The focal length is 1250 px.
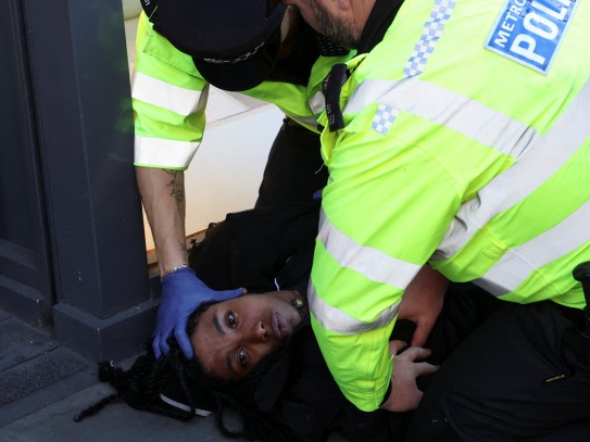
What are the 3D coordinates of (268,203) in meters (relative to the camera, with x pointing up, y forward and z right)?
(0.05, 3.62, -0.07)

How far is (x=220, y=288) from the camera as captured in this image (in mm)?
3344

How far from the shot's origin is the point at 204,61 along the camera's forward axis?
119 inches

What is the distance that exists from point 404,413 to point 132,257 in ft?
3.01

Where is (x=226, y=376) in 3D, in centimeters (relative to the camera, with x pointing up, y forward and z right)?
(-38, 305, -16)

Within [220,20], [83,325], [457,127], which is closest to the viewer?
[457,127]

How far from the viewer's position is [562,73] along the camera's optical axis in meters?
2.32

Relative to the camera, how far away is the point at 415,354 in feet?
9.65

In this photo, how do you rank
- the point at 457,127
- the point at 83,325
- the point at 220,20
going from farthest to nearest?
1. the point at 83,325
2. the point at 220,20
3. the point at 457,127

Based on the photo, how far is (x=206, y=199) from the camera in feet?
12.7

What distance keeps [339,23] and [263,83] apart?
699mm

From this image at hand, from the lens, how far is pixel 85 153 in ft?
10.5

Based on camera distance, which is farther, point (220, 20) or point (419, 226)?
point (220, 20)

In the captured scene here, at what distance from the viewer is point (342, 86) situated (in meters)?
2.41

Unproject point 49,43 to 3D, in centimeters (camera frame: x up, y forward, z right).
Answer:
(44, 317, -61)

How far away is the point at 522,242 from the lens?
2447 mm

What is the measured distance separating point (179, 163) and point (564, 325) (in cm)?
116

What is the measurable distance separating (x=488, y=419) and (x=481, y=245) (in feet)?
1.43

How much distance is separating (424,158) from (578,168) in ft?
1.03

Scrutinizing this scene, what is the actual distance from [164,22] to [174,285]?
2.32 ft

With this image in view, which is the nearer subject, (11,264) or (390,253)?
(390,253)

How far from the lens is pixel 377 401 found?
2.65m

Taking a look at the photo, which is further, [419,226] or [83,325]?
[83,325]
